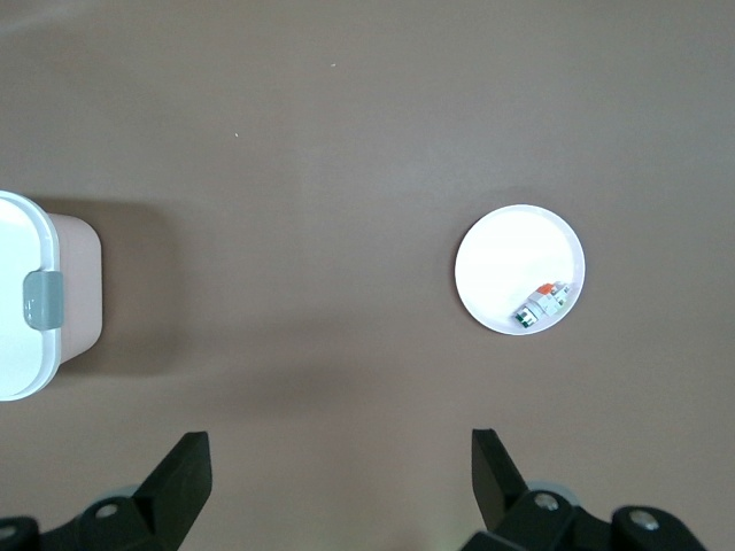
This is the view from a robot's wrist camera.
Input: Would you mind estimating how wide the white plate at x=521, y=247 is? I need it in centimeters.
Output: About 18.4cm across.
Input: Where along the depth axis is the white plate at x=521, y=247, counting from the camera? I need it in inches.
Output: About 25.0in.
